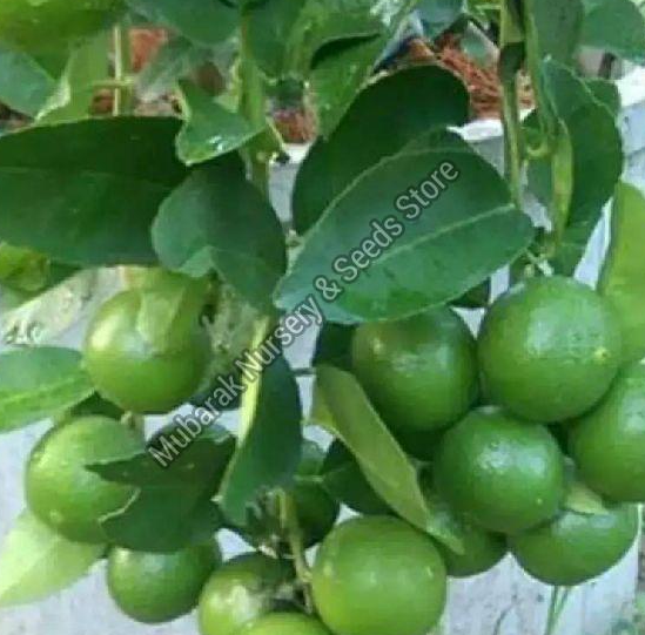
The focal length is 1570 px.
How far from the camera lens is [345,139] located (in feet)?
1.64

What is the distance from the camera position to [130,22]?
505 millimetres

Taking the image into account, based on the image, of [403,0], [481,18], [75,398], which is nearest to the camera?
[403,0]

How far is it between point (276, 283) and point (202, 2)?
8cm

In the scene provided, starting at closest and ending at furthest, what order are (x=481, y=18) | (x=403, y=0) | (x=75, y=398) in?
(x=403, y=0)
(x=75, y=398)
(x=481, y=18)

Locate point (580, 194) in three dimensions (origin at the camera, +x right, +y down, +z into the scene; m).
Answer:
(0.08, -0.04, 0.49)

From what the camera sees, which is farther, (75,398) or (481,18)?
(481,18)

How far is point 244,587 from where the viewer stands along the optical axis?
1.77 feet

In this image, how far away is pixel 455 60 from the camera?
135 centimetres

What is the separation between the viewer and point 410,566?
1.66 feet

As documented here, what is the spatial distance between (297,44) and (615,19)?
0.59 ft

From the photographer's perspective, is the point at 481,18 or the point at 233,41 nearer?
the point at 233,41

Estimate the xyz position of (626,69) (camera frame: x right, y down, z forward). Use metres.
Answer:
(0.28, -0.23, 1.45)

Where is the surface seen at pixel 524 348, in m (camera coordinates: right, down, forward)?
(0.06, 0.01, 0.47)

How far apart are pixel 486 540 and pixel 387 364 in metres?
0.09

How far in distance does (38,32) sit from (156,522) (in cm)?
16

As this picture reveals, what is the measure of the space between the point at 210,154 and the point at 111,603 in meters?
1.04

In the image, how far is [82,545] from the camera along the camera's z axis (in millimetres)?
577

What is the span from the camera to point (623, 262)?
535 mm

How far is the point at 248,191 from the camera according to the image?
466 millimetres

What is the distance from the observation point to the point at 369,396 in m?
0.50

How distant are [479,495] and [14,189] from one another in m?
0.17

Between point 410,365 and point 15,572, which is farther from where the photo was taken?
point 15,572
